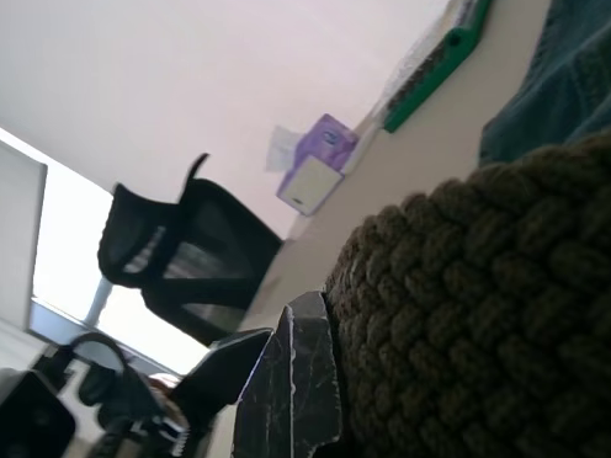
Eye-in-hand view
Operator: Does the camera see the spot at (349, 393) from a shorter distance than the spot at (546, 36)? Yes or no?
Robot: Yes
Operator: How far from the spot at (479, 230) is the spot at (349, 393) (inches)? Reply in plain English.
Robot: My estimate is 1.1 inches.
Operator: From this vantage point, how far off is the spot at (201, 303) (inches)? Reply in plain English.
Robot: Roughly 46.3 inches.
